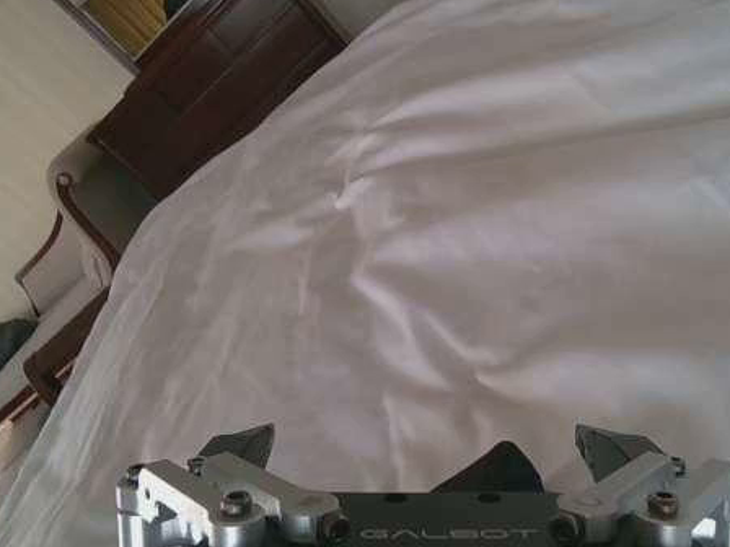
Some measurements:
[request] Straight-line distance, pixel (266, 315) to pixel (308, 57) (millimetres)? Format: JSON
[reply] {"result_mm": 2395}
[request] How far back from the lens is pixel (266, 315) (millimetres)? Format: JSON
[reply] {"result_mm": 642}
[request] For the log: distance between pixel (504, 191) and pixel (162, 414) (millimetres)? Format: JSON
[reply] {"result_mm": 428}
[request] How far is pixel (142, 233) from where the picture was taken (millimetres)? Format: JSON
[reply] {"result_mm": 1497}
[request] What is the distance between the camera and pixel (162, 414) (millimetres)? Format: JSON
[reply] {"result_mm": 673}
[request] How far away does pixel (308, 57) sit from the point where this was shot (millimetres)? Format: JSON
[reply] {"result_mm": 2821}
